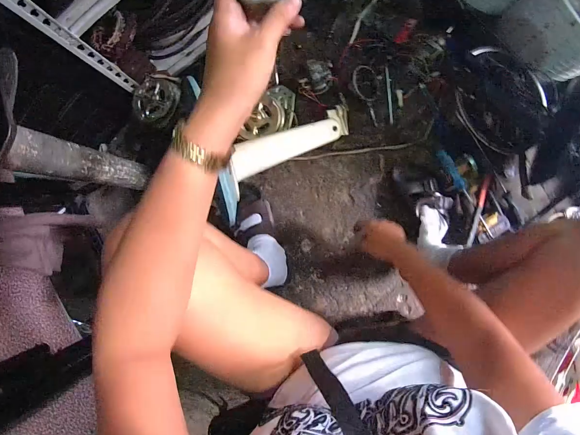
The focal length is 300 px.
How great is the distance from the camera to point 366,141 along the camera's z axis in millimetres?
713

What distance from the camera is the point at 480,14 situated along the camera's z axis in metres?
0.556

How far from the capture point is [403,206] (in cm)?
68.6

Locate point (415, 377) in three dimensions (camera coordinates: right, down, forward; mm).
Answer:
(141, 187, 291)

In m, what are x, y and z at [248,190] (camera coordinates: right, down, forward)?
(-0.100, -0.065, 0.710)

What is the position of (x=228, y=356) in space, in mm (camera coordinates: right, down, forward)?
(-81, 172, 343)

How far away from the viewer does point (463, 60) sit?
60.4 cm

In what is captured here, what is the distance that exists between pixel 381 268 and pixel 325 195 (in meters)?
0.227

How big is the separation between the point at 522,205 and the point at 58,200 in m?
1.242

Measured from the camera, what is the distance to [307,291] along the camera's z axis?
727 mm

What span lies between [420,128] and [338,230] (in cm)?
33.1

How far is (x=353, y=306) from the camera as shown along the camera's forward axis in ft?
2.343

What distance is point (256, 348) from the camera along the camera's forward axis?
0.355 metres

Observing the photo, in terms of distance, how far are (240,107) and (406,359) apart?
0.331m

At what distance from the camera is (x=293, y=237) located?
2.417 feet

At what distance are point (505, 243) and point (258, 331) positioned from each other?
390 mm

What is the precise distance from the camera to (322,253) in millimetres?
724
